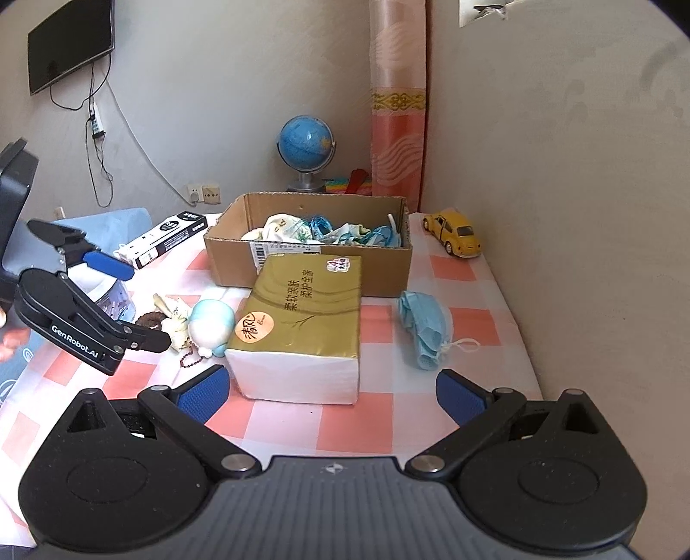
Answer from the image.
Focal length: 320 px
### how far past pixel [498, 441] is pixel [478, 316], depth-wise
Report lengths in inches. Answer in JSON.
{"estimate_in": 10.1}

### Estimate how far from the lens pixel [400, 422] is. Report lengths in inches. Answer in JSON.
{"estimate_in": 9.1}

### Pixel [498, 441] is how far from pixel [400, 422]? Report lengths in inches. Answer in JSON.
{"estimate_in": 7.0}

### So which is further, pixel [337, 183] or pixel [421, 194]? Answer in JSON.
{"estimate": "pixel [337, 183]"}

